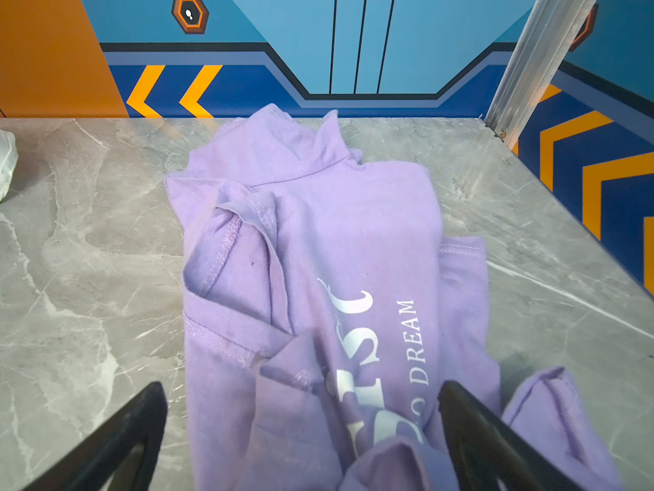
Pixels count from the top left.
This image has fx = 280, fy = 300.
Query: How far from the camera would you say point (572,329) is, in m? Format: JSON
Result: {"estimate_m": 0.204}
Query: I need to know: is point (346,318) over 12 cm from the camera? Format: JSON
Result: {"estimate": true}
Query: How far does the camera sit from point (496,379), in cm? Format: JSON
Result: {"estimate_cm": 16.9}
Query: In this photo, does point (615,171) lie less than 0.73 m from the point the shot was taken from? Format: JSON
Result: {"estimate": true}
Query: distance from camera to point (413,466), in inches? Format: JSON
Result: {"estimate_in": 4.0}
